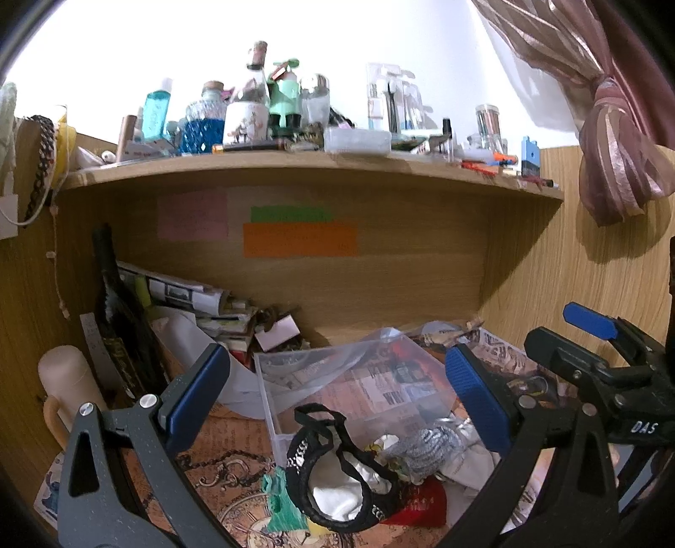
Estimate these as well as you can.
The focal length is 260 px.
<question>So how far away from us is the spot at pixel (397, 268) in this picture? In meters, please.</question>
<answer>0.513 m.</answer>
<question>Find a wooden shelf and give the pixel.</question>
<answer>(295, 169)</answer>
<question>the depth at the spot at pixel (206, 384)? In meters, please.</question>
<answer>0.080 m.</answer>
